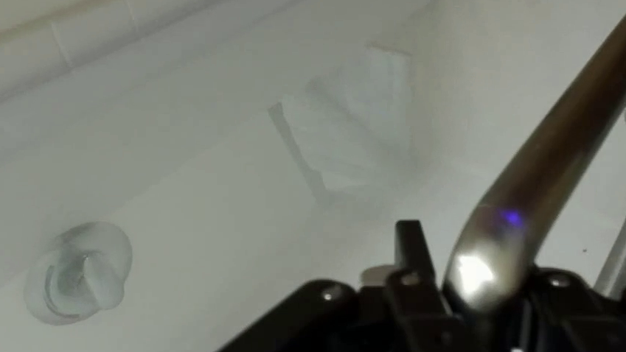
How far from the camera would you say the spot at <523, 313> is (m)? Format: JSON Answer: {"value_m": 0.135}
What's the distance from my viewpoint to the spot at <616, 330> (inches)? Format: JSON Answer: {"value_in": 3.8}
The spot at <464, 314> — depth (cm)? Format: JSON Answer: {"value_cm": 13.3}
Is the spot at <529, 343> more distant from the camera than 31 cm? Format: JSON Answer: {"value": false}
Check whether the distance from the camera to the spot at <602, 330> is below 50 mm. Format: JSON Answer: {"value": false}
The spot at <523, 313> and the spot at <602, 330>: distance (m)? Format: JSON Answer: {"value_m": 0.039}
